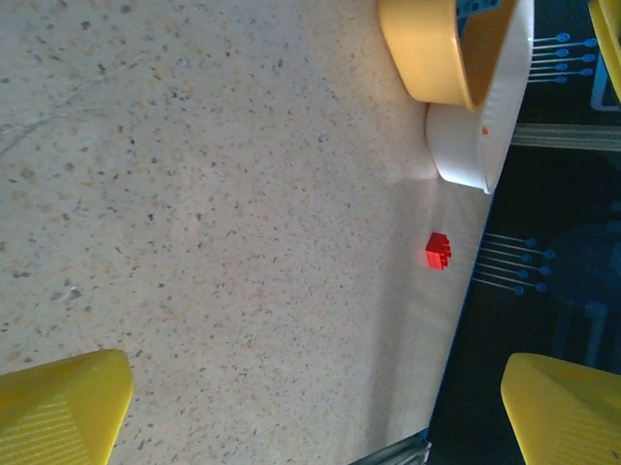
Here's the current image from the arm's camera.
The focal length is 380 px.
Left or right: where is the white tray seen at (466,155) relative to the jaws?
right
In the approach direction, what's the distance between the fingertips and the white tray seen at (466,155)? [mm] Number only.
340
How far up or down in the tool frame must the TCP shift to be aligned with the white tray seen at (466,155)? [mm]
down by 39
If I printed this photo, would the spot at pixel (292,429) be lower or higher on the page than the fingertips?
lower
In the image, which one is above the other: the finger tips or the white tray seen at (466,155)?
the white tray seen at (466,155)
